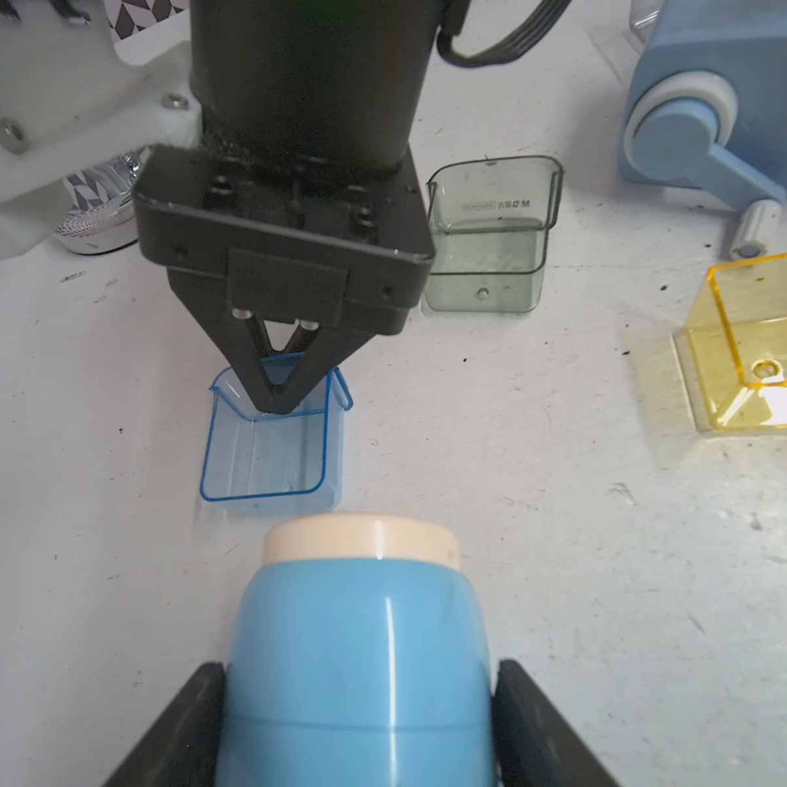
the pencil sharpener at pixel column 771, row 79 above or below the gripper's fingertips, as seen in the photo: above
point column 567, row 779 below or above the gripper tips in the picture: below
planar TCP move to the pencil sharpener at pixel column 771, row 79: 14.7 cm to the right; 11.8 cm up
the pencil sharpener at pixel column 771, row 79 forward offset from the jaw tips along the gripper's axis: 11.9 cm
